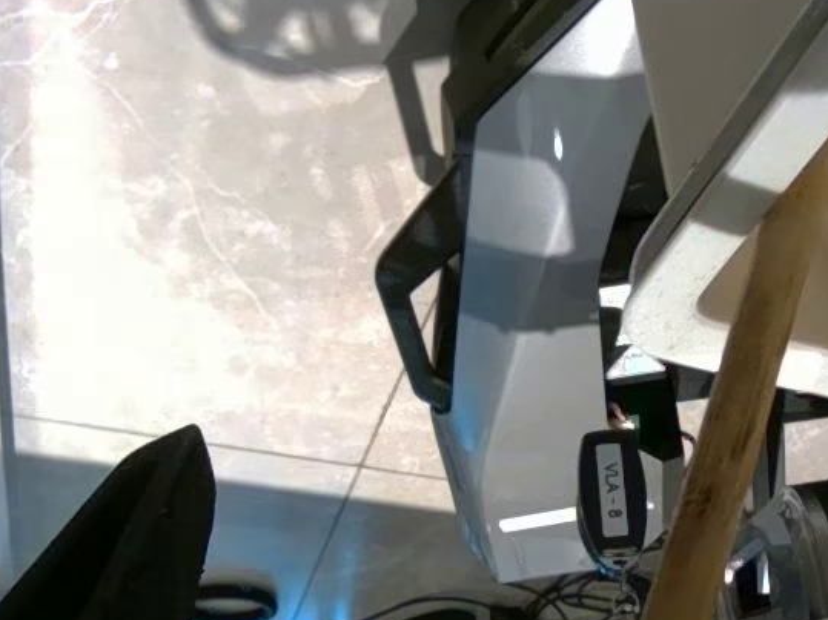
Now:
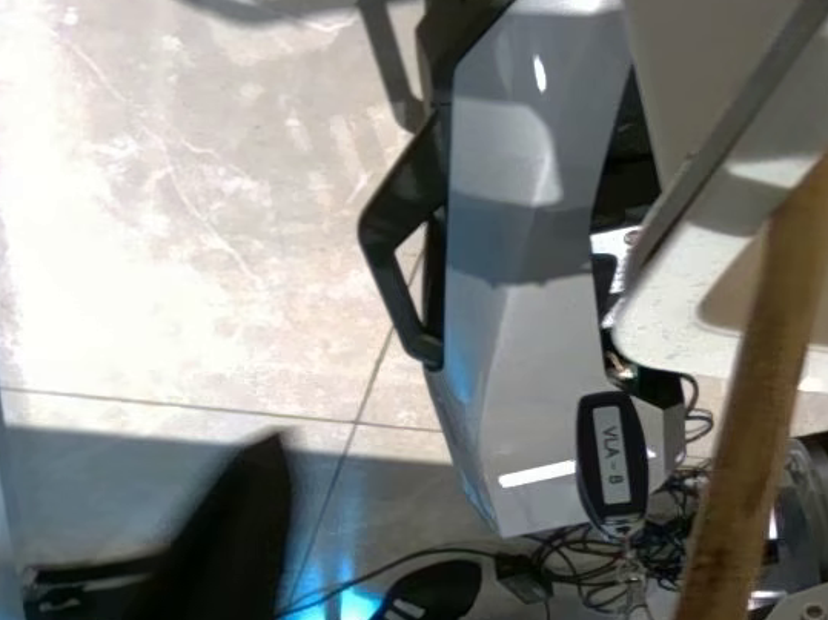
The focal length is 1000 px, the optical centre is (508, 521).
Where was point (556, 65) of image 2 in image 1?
[574, 126]
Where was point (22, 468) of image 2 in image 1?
[29, 495]
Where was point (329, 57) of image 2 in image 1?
[355, 111]
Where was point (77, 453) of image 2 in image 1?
[84, 483]
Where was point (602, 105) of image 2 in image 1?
[616, 164]
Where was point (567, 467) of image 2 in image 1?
[568, 512]
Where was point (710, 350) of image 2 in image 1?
[706, 342]
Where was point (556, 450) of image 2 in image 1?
[558, 496]
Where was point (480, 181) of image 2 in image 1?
[495, 231]
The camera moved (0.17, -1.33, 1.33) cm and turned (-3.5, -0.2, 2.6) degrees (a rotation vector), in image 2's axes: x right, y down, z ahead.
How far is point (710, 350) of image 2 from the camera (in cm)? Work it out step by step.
Match in image 1: (706, 342)
Lens distortion: small
Corrected for the turn = (706, 342) rotated by (3.5, 0.2, -2.6) degrees = (702, 269)
Shift in y = 269 − 350 = -81 px
Pixels from centre = 269 − 521 = -252 px
Depth = (focal length × move down − pixels from centre × move ahead) ÷ shift = (1000 × (-1.33) − (-252) × 1.33) ÷ (-81) = (-1330 − (-335.16)) ÷ (-81) = -994.84 ÷ (-81) = 12.3 cm
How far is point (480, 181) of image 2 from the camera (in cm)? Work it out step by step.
Match in image 1: (495, 231)
Lens distortion: small
Corrected for the turn = (495, 231) rotated by (3.5, 0.2, -2.6) degrees = (483, 164)
Shift in y = 164 − 181 = -17 px
Pixels from centre = 164 − 521 = -357 px
Depth = (focal length × move down − pixels from centre × move ahead) ÷ shift = (1000 × (-1.33) − (-357) × 1.33) ÷ (-17) = (-1330 − (-474.81)) ÷ (-17) = -855.19 ÷ (-17) = 50.3 cm
